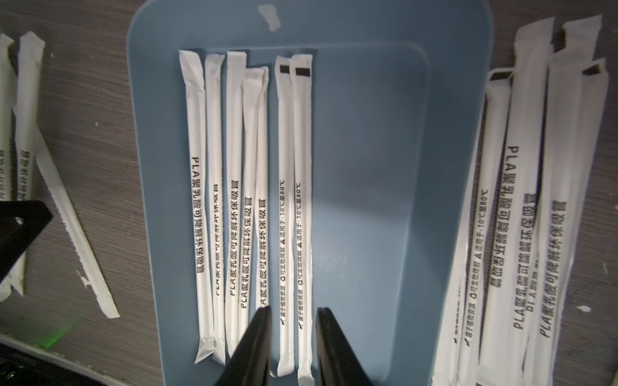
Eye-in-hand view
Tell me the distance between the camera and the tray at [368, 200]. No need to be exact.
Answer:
Roughly 15 cm
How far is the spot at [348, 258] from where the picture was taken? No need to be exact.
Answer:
Roughly 16 cm
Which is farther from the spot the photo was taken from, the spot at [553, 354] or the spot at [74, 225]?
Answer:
The spot at [74, 225]
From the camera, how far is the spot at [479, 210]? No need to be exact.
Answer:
Roughly 14 cm
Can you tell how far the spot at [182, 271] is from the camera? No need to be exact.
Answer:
Roughly 16 cm
